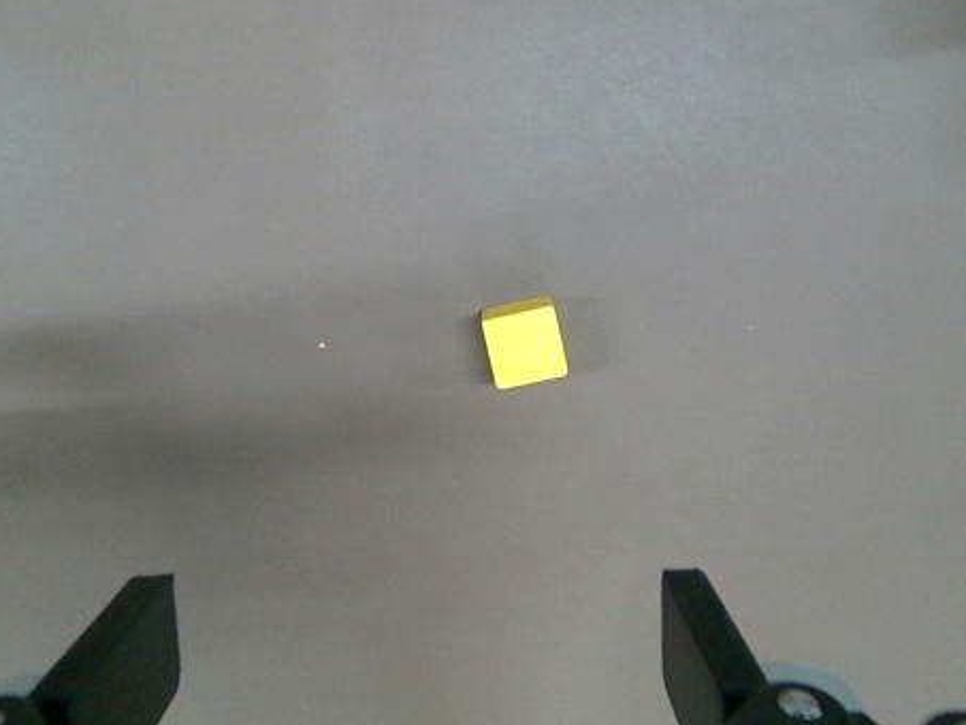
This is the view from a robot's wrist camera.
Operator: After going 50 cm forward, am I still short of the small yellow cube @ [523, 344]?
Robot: no
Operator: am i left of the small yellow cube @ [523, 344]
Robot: yes
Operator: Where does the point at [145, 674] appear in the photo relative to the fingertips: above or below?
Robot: below
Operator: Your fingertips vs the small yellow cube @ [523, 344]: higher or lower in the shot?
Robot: lower
